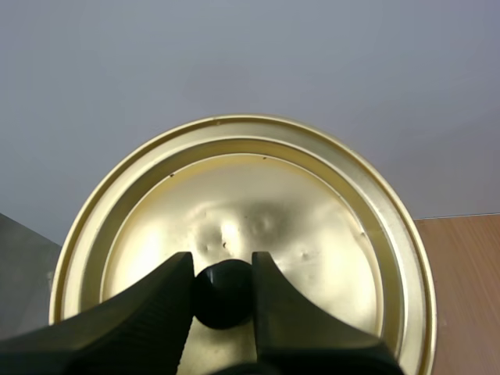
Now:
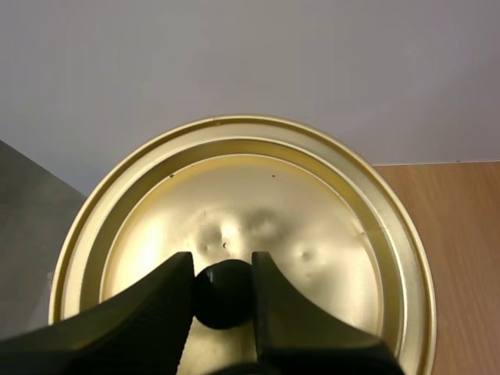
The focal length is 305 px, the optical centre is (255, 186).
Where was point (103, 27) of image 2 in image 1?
[116, 158]
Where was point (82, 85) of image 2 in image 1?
[93, 187]
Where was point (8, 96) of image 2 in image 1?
[32, 194]
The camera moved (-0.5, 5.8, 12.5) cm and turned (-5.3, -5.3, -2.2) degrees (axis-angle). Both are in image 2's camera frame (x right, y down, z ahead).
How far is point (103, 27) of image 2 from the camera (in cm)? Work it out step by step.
Match in image 1: (116, 158)
Lens distortion: small
Corrected for the turn = (116, 158) rotated by (5.3, 5.3, 2.2) degrees = (149, 126)
Shift in y = 126 - 27 = 99 px
Pixels from centre = 126 - 186 = -60 px
Depth = (focal length * move down - pixels from centre * move ahead) / shift = (305 * 5.8 - (-60) * 12.5) / 99 = (1769 - (-750)) / 99 = 2519 / 99 = 25.4 cm
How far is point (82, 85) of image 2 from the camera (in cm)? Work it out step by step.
Match in image 1: (93, 187)
Lens distortion: small
Corrected for the turn = (93, 187) rotated by (5.3, 5.3, 2.2) degrees = (128, 154)
Shift in y = 154 - 85 = 69 px
Pixels from centre = 154 - 186 = -32 px
Depth = (focal length * move down - pixels from centre * move ahead) / shift = (305 * 5.8 - (-32) * 12.5) / 69 = (1769 - (-400)) / 69 = 2169 / 69 = 31.4 cm
